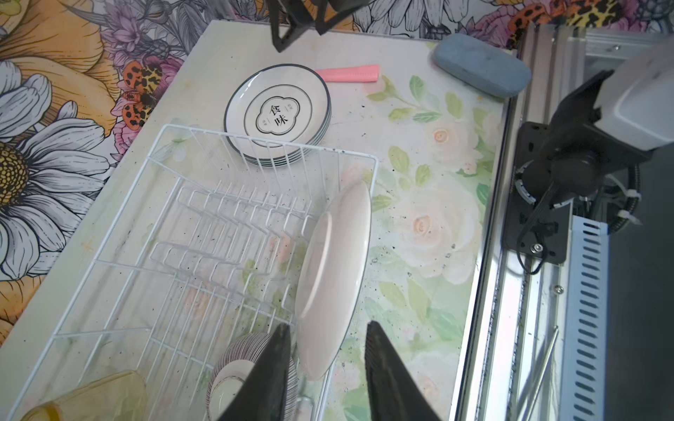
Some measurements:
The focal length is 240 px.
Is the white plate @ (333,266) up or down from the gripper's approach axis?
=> down
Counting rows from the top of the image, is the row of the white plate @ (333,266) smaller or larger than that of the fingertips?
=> smaller
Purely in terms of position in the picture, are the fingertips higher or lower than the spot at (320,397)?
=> higher
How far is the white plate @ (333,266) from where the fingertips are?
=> about 10.1 cm
